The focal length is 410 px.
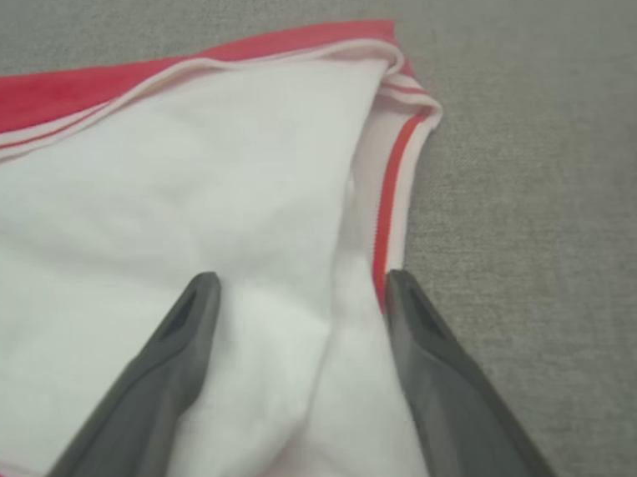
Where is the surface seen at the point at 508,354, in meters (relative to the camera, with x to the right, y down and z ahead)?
(0.043, 0.027, 0.096)

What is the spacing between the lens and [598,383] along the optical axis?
92mm

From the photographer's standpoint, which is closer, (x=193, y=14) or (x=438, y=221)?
(x=438, y=221)

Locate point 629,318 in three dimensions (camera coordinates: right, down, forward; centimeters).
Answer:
(7.3, 1.9, 9.8)

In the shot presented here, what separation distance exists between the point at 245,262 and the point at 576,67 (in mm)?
131

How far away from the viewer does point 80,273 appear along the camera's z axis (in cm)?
10.7

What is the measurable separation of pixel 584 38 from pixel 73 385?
0.20m

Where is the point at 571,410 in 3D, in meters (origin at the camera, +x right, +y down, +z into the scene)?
(0.054, 0.037, 0.089)

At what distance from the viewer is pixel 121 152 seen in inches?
4.72

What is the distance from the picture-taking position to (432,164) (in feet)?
0.41

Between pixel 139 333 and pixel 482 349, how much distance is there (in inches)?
3.24

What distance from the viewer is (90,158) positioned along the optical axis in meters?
0.12

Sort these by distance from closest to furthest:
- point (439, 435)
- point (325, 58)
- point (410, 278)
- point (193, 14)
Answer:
point (439, 435)
point (410, 278)
point (325, 58)
point (193, 14)

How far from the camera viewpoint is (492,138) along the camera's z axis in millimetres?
129

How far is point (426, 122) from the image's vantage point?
131 mm

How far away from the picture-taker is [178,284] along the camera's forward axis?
0.340 ft

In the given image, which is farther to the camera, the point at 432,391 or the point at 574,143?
the point at 574,143

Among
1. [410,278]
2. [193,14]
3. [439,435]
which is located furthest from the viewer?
[193,14]

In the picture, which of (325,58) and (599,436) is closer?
(599,436)

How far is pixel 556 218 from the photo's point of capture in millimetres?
113

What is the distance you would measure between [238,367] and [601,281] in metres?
0.09

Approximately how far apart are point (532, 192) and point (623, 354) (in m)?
0.05

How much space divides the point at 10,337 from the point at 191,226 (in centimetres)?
5.4
